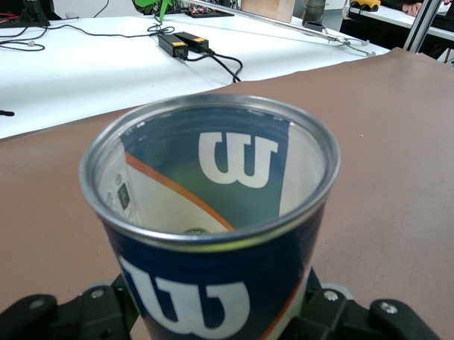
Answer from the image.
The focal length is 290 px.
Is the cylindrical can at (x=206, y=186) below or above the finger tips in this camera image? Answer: above
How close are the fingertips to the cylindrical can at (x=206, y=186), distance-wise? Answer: approx 56 millimeters
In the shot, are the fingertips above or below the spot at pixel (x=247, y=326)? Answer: above
